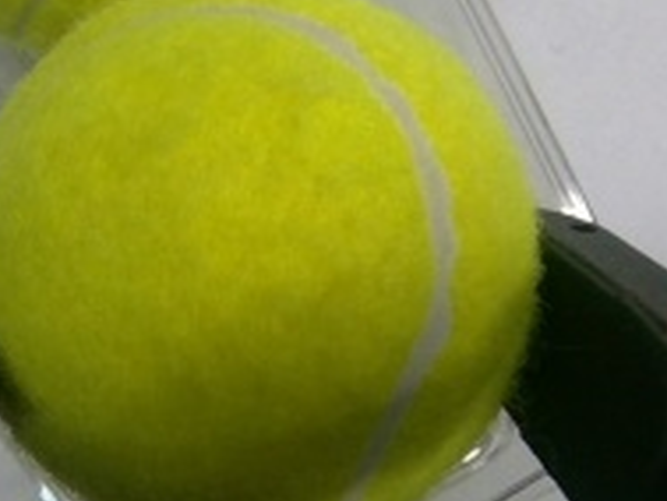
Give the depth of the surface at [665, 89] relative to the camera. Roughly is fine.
21 cm
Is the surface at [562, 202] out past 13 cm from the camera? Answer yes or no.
Yes
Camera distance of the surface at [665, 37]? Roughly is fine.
21 cm
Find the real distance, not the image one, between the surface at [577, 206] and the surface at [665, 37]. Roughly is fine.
5 cm
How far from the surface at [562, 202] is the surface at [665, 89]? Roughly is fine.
4 cm
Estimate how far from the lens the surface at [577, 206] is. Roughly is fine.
21 cm
